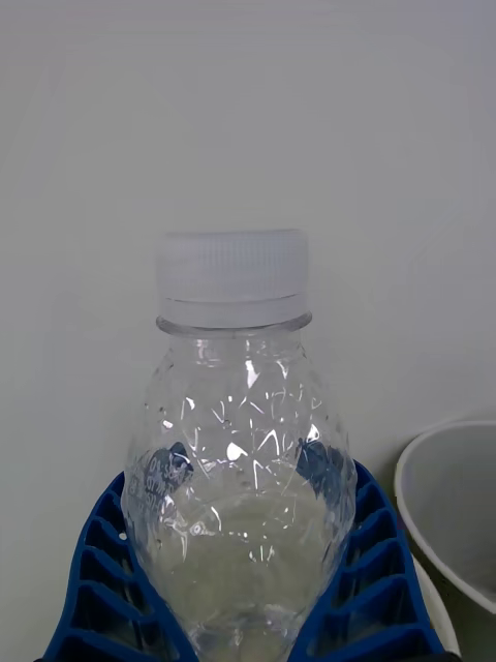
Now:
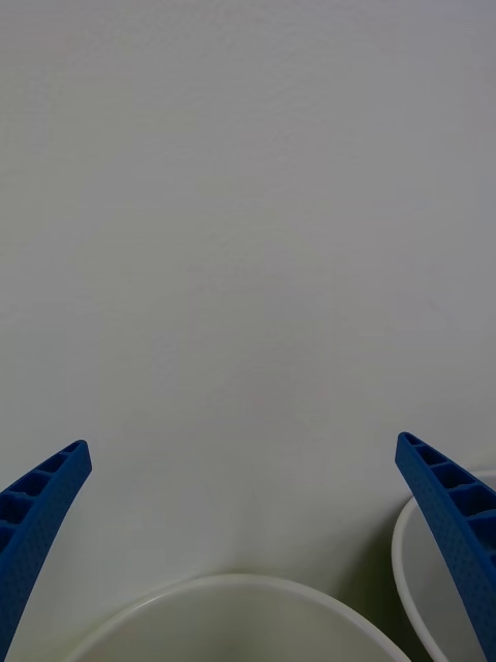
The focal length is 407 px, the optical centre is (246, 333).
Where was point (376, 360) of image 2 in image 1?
[390, 336]
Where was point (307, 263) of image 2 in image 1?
[339, 269]
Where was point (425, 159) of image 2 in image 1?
[434, 182]
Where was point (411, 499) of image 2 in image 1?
[416, 438]
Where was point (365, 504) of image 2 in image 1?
[379, 442]
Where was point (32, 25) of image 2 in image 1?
[159, 132]
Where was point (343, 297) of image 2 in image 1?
[366, 291]
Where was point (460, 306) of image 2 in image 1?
[460, 292]
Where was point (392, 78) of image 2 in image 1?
[408, 124]
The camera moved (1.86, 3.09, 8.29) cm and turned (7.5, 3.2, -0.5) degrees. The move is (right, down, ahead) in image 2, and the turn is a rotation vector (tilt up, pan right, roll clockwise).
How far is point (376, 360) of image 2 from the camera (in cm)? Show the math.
Match in image 1: (390, 336)
Lens distortion: small
Without the rotation = (390, 336) rotated by (-7.5, -3.2, 0.5) degrees = (366, 390)
Shift in y = 390 - 360 = 30 px
Pixels from centre = 390 - 333 = 57 px
Depth = (focal length × move down - pixels from centre × move ahead) / shift = (407 × 3.09 - 57 × 8.29) / 30 = (1257.63 - 472.53) / 30 = 785.1 / 30 = 26.2 cm
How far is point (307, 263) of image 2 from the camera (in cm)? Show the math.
Match in image 1: (339, 269)
Lens distortion: small
Without the rotation = (339, 269) rotated by (-7.5, -3.2, 0.5) degrees = (315, 324)
Shift in y = 324 - 263 = 61 px
Pixels from centre = 324 - 333 = -9 px
Depth = (focal length × move down - pixels from centre × move ahead) / shift = (407 × 3.09 - (-9) × 8.29) / 61 = (1257.63 - (-74.61)) / 61 = 1332.24 / 61 = 21.8 cm
